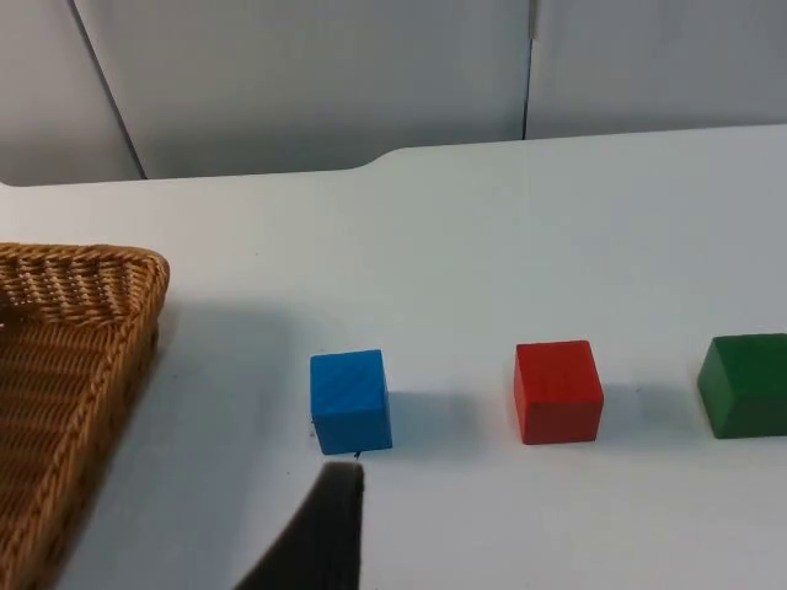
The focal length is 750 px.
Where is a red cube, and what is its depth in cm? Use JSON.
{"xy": [558, 391], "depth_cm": 45.6}
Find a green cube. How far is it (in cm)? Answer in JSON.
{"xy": [744, 386], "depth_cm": 45.0}
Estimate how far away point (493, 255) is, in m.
0.608
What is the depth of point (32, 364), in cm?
55.6
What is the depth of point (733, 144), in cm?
67.8
